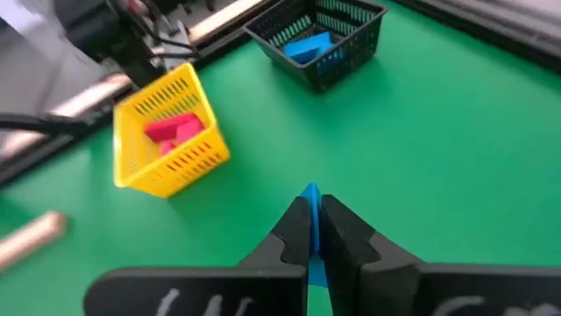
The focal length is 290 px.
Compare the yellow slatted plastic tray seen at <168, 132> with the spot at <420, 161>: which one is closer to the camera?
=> the spot at <420, 161>
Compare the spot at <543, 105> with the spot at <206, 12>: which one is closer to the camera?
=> the spot at <543, 105>
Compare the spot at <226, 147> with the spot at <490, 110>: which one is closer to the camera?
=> the spot at <490, 110>
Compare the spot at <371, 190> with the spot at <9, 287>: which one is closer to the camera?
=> the spot at <371, 190>
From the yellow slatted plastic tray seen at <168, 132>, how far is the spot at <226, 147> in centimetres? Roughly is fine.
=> 10 centimeters
